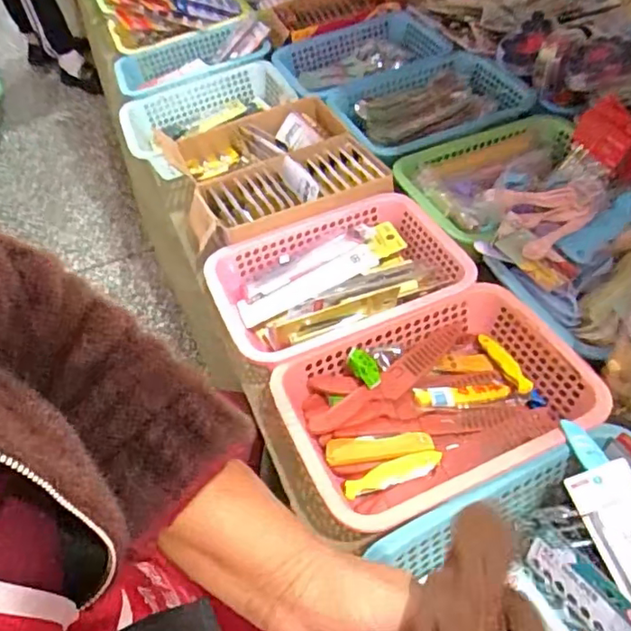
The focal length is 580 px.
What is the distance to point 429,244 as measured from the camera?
2.538 feet

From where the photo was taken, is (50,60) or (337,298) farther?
(50,60)

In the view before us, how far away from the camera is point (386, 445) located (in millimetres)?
607

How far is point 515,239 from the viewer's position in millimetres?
718

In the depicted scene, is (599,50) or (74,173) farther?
(74,173)

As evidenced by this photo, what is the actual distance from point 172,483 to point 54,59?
7.134 ft

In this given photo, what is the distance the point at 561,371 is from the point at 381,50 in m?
0.83

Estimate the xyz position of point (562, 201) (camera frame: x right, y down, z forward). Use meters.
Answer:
(0.313, -0.145, 0.731)

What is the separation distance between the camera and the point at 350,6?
50.21 inches

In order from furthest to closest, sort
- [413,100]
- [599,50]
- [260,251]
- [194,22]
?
[194,22]
[413,100]
[599,50]
[260,251]

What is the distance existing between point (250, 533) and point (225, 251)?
51.5 cm

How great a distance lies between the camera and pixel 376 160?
0.88m

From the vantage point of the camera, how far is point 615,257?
0.70m

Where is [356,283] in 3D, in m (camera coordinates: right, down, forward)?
(0.052, -0.041, 0.730)

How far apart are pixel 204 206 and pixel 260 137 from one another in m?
0.17

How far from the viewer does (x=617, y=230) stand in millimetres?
702

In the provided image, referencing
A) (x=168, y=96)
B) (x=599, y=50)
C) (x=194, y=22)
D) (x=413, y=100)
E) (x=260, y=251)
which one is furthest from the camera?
(x=194, y=22)

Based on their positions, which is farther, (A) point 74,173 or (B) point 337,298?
(A) point 74,173

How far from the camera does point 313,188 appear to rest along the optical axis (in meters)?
0.83

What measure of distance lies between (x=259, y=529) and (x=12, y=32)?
2.44 meters

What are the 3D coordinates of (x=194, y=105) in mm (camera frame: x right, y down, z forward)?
(-239, -415, 1135)

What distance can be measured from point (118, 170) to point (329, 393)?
1.29 meters

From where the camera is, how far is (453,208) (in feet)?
2.56
